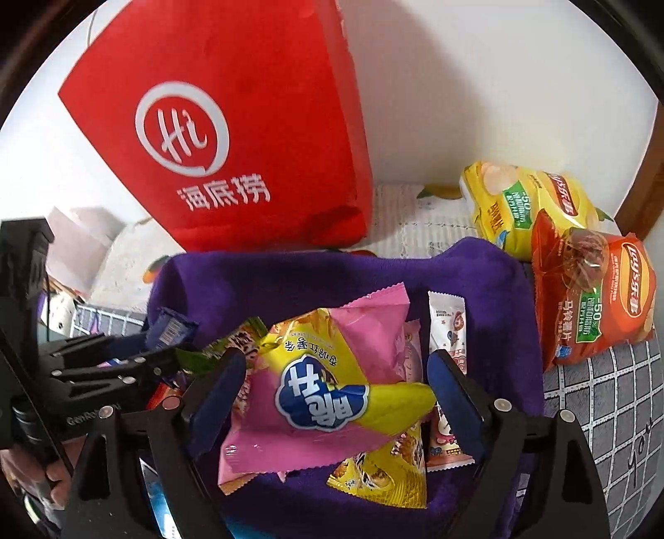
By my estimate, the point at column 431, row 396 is 4.1 inches from the camera.
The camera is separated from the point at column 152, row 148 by 5.4 inches.
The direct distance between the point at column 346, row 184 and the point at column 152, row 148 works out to 6.1 inches.
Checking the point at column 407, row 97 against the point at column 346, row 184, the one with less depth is the point at column 346, row 184.
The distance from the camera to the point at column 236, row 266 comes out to 8.6 inches.
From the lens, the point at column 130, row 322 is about 9.7 inches away.
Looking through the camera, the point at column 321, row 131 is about 5.2 inches away.
